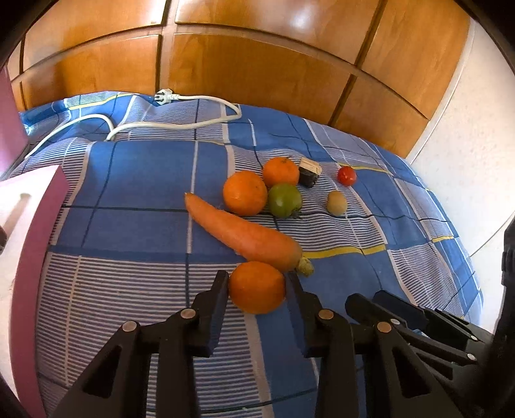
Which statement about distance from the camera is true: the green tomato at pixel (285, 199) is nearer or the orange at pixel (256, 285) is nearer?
The orange is nearer
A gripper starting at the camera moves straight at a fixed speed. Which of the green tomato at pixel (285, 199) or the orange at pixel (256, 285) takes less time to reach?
The orange
